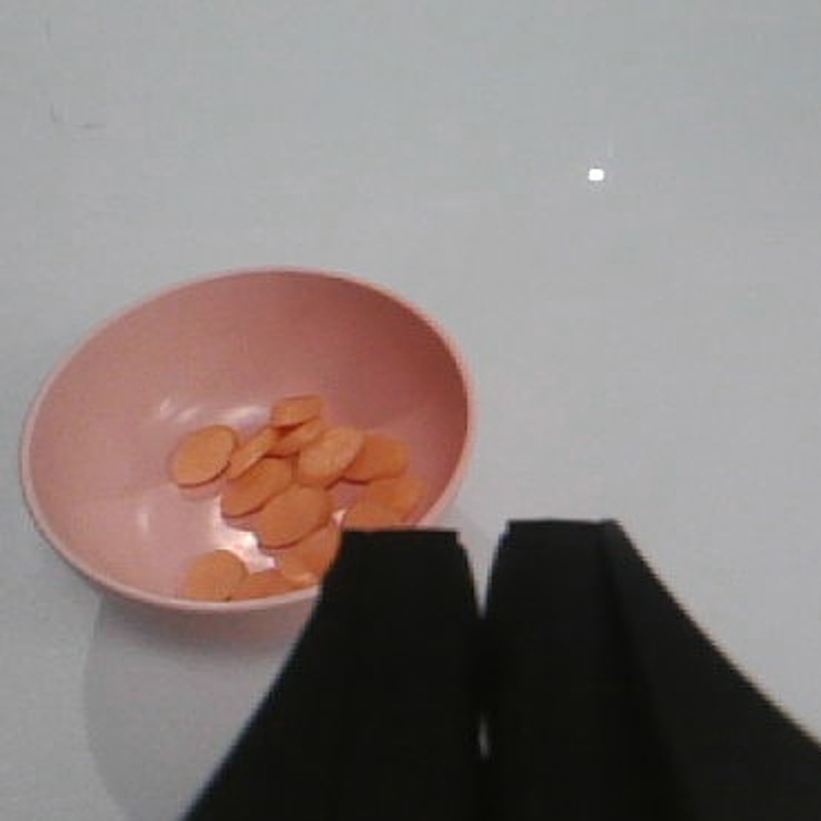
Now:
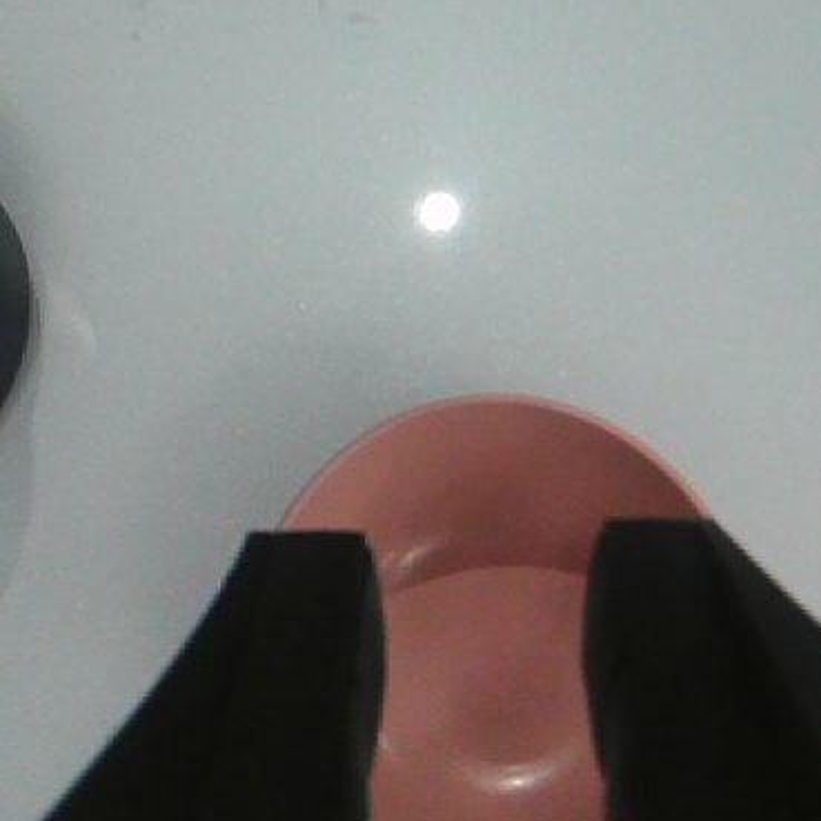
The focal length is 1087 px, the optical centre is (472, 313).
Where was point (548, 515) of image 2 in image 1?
[310, 337]
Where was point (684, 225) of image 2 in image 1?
[400, 184]
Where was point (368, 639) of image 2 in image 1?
on the gripper
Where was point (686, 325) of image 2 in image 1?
[413, 242]
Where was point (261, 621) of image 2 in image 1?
on the gripper
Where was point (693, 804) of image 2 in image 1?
on the gripper
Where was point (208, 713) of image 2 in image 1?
on the gripper
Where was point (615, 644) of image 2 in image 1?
on the gripper
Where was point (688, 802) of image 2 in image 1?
on the gripper
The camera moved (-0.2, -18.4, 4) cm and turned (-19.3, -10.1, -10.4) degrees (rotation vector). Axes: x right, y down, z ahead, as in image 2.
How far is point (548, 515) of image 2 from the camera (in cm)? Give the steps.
Same point in image 1: (310, 337)
Lens distortion: small
Corrected for the turn = (310, 337) rotated by (19.3, 10.1, 10.4) degrees = (533, -52)
Shift in y = -52 - 515 = -567 px
Pixels from centre = -52 - 313 = -365 px
Depth = (focal length * move down - pixels from centre * move ahead) / shift = (1087 * (-18.4) - (-365) * 4) / (-567) = (-20000.8 - (-1460)) / (-567) = -18540.8 / (-567) = 32.7 cm
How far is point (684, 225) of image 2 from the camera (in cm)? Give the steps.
Same point in image 1: (400, 184)
Lens distortion: small
Corrected for the turn = (400, 184) rotated by (19.3, 10.1, 10.4) degrees = (659, -214)
Shift in y = -214 - 225 = -439 px
Pixels from centre = -214 - 313 = -527 px
Depth = (focal length * move down - pixels from centre * move ahead) / shift = (1087 * (-18.4) - (-527) * 4) / (-439) = (-20000.8 - (-2108)) / (-439) = -17892.8 / (-439) = 40.8 cm
